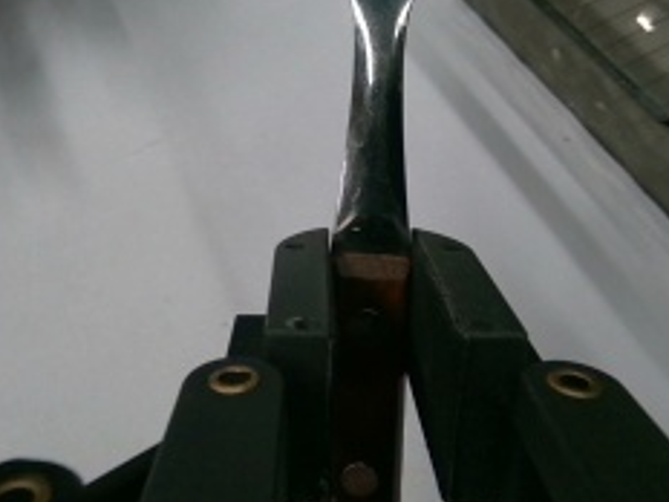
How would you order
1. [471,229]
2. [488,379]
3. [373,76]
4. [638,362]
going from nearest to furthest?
[488,379] → [373,76] → [638,362] → [471,229]

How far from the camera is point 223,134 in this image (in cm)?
23.0

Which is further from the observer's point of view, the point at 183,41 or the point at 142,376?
the point at 183,41

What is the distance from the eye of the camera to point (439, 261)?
8.7 centimetres

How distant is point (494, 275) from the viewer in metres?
0.189

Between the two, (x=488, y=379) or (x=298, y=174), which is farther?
(x=298, y=174)

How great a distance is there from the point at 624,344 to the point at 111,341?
15.2 centimetres

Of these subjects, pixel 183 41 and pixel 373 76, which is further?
pixel 183 41

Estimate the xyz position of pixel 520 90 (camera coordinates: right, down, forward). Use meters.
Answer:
(0.064, -0.056, 0.219)

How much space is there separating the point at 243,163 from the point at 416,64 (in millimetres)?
73

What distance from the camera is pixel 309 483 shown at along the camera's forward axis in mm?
74

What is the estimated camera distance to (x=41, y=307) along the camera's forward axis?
0.683 feet

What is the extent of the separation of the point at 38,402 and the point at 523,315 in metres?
0.149

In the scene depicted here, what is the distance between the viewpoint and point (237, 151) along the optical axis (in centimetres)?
22.5

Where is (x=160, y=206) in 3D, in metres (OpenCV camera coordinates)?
(-0.062, -0.016, 0.220)

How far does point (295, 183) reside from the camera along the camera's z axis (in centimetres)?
21.5

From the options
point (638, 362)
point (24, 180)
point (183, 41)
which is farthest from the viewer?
point (183, 41)

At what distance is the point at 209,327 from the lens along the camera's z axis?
195 mm

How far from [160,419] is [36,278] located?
72mm

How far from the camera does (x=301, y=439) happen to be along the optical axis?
0.073m

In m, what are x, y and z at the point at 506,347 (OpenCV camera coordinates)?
(0.019, 0.011, 0.070)

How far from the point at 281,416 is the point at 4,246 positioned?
0.647 ft

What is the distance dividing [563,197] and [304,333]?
14.9 centimetres
